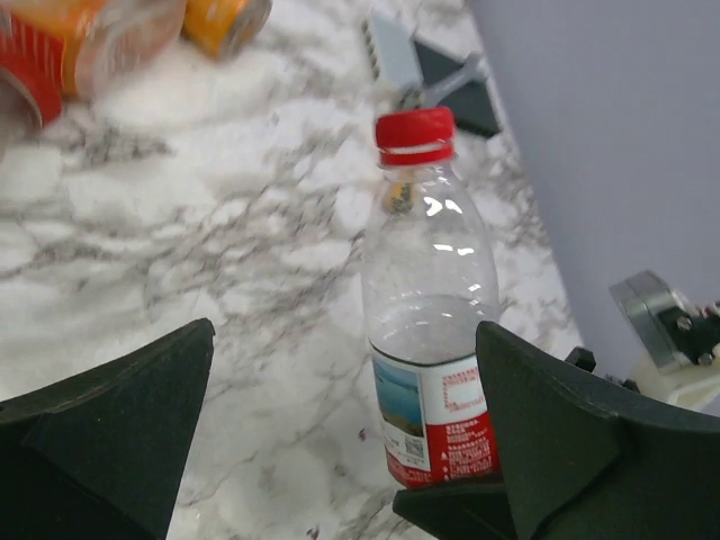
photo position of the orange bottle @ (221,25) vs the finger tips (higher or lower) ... higher
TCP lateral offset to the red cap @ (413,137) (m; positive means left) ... -0.03
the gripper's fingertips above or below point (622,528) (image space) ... above
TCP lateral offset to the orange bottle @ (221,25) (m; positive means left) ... +0.10
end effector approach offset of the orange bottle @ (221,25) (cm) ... 27
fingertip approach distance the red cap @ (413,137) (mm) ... 74
